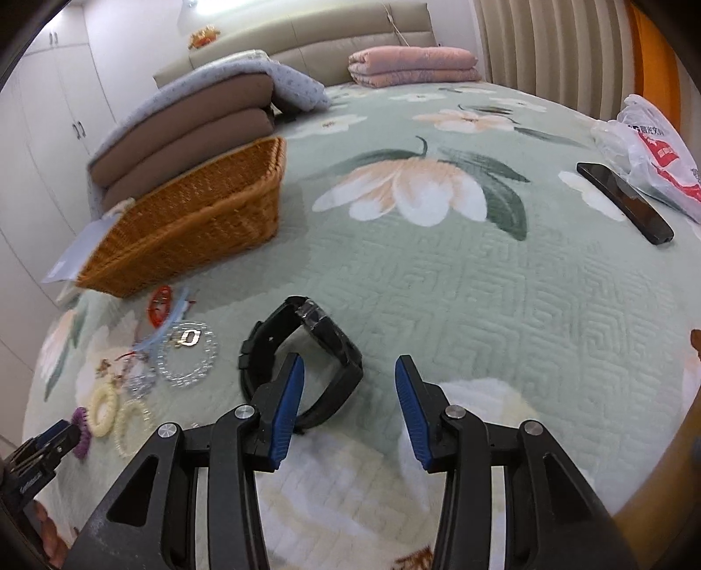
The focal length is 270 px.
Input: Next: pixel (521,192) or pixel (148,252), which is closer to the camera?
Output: pixel (148,252)
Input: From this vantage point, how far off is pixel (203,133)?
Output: 55.2 cm
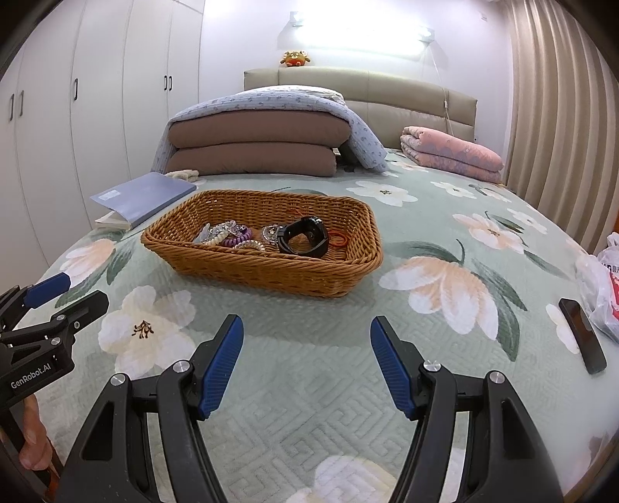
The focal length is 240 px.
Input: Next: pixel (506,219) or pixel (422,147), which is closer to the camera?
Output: pixel (506,219)
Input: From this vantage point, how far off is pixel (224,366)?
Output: 8.6 cm
